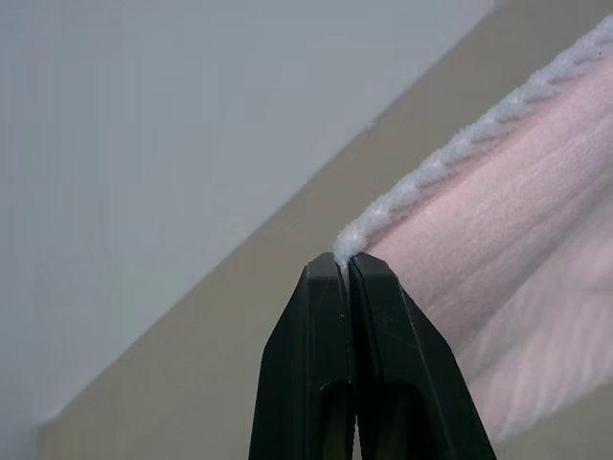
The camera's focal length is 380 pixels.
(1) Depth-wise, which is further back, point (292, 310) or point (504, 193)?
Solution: point (504, 193)
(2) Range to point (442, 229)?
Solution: about 10.0 cm
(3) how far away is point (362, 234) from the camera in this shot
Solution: about 9.2 cm
